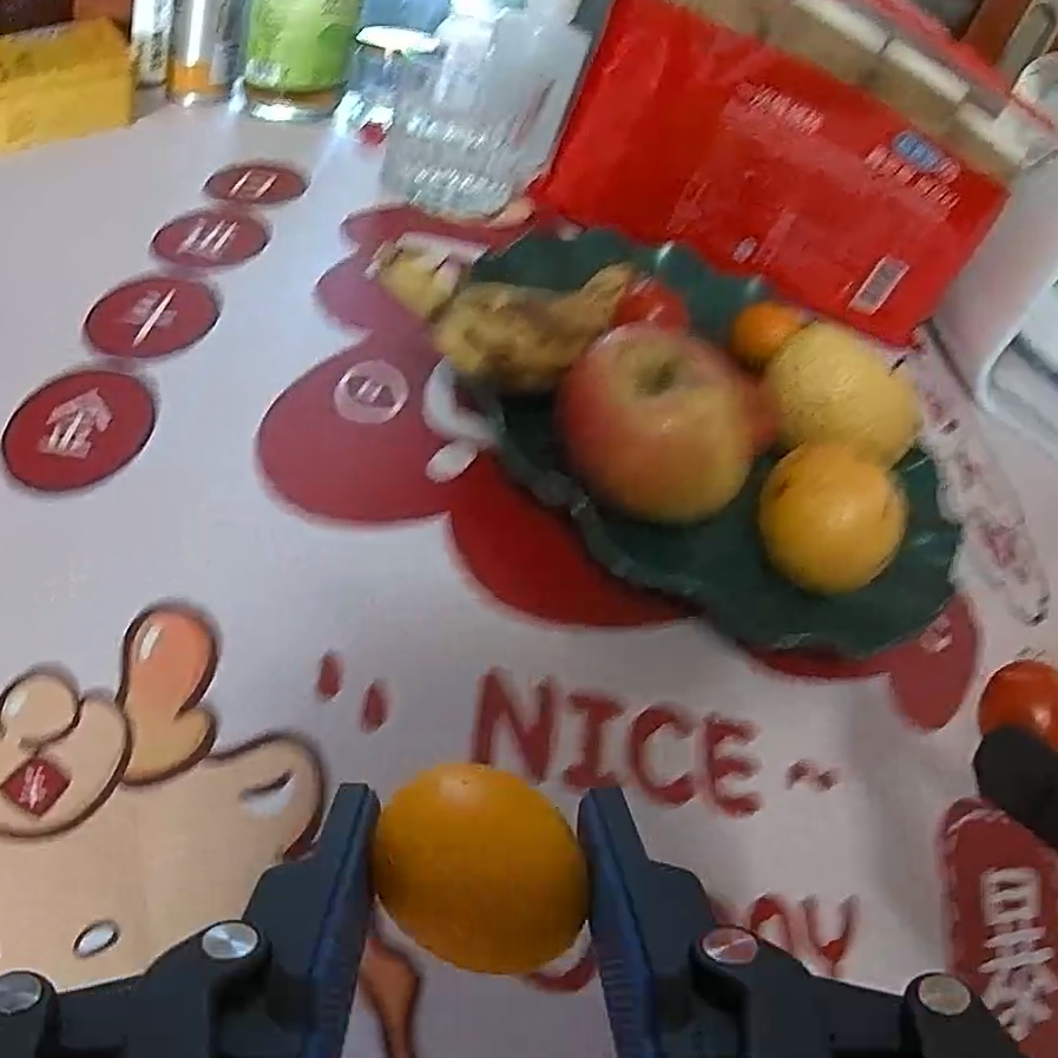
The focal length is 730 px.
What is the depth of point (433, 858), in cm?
10.2
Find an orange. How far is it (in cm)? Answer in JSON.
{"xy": [481, 871], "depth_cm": 10.2}
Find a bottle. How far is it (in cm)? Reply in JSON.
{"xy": [540, 51], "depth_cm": 32.8}
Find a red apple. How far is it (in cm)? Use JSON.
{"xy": [658, 424], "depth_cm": 20.2}
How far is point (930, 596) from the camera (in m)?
0.245
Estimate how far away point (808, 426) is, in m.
0.261
